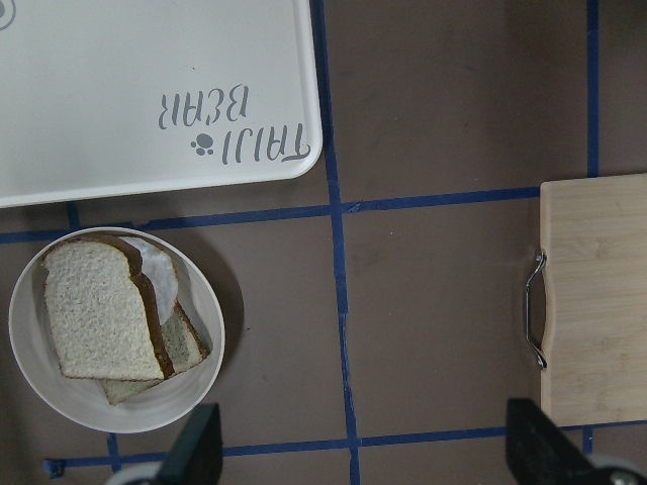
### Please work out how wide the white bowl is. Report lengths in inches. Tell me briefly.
Roughly 7.9 inches.

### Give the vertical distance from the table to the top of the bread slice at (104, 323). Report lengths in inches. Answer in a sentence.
Its top is 2.2 inches up.

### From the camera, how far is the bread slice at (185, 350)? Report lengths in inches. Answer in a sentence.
I'd say 17.3 inches.

